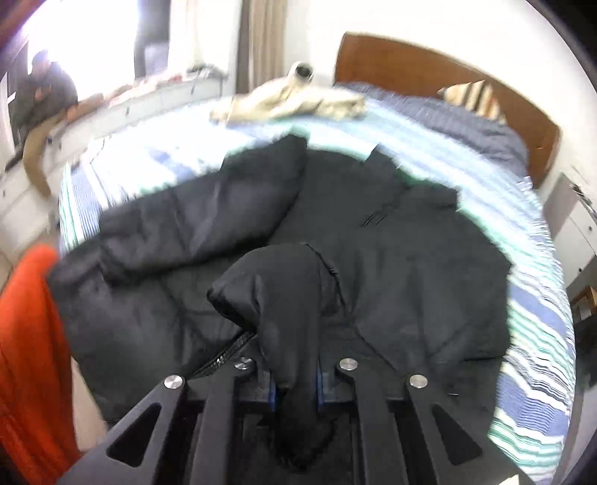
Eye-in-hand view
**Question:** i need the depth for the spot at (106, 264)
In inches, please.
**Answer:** 6.1 in

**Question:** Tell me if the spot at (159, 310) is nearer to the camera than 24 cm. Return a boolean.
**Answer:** true

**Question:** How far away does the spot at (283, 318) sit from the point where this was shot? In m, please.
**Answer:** 0.091 m

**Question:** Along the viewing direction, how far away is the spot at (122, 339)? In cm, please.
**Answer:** 12.8 cm

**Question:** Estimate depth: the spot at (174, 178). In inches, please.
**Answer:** 14.4 in

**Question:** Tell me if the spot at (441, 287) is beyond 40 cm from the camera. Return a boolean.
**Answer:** false

